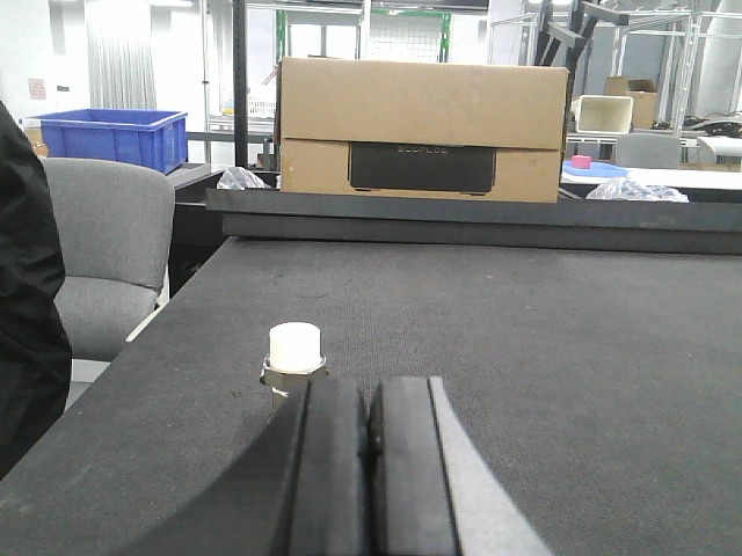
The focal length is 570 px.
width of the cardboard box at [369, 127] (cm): 21
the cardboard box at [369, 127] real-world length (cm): 46
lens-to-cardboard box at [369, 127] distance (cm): 93
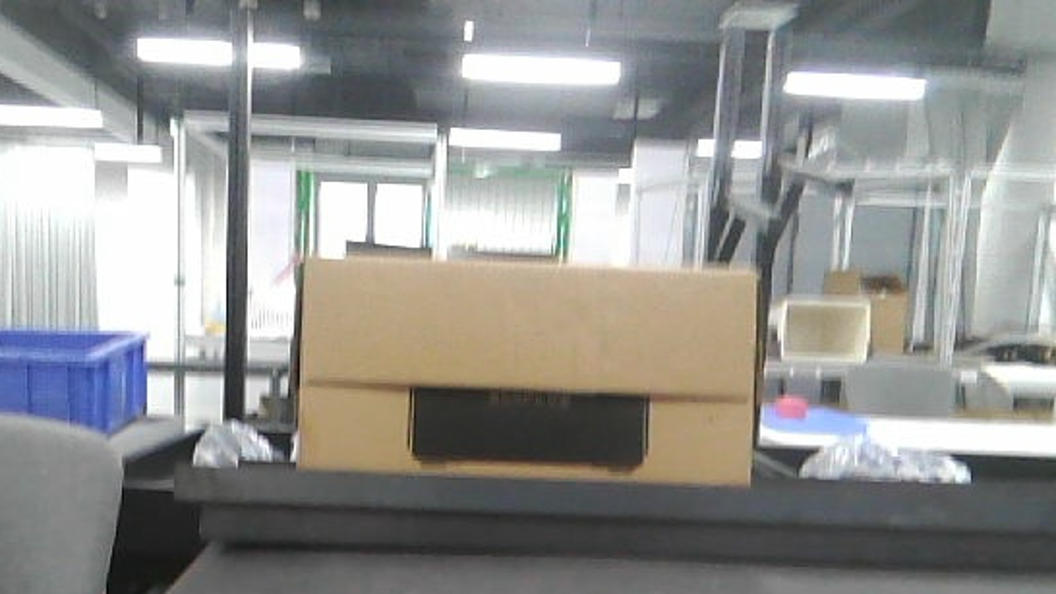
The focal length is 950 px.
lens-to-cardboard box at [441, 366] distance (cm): 95
